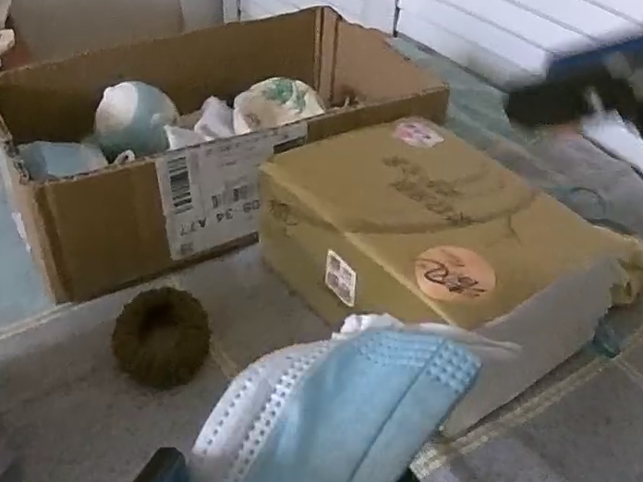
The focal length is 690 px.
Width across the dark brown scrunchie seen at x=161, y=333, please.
~4.2 centimetres
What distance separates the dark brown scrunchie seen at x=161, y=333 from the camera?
~29.3 centimetres
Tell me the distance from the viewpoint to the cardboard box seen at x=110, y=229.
~29.8 centimetres
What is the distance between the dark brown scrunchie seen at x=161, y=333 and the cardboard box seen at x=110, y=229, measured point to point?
~5.2 centimetres
